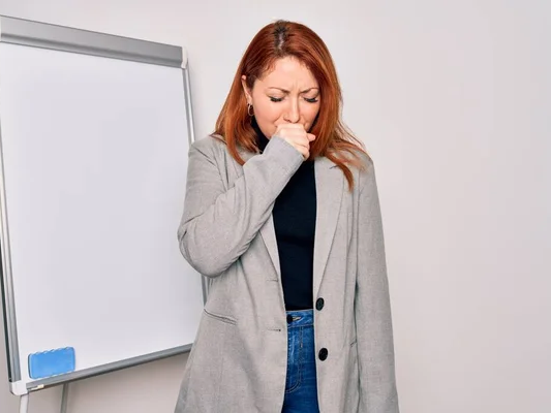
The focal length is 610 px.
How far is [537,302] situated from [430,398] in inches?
19.3

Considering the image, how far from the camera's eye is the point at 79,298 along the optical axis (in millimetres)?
1747

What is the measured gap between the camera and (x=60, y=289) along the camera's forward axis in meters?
1.70

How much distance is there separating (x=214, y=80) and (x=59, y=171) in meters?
0.80

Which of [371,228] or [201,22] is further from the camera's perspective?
[201,22]

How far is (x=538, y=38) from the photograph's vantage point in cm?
181

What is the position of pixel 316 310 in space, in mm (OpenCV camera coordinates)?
(82, 208, 1217)

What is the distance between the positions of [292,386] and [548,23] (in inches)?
51.5

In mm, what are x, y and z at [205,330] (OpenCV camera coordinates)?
(-150, 266, 1295)

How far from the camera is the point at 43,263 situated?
1.66m

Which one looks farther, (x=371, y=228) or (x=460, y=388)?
(x=460, y=388)

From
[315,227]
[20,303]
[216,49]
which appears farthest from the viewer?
[216,49]

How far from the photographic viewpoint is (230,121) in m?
1.35

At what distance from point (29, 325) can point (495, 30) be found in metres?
1.60

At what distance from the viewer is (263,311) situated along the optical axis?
1.21 m

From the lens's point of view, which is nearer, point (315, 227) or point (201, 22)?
point (315, 227)

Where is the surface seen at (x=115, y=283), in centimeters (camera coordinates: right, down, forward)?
(-49, 24, 185)

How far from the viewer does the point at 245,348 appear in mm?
1212

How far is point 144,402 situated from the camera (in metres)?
2.25

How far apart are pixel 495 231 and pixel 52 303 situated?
52.5 inches

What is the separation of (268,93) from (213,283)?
42 centimetres

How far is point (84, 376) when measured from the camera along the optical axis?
174 centimetres

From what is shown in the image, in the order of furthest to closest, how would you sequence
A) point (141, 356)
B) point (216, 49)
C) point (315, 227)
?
1. point (216, 49)
2. point (141, 356)
3. point (315, 227)
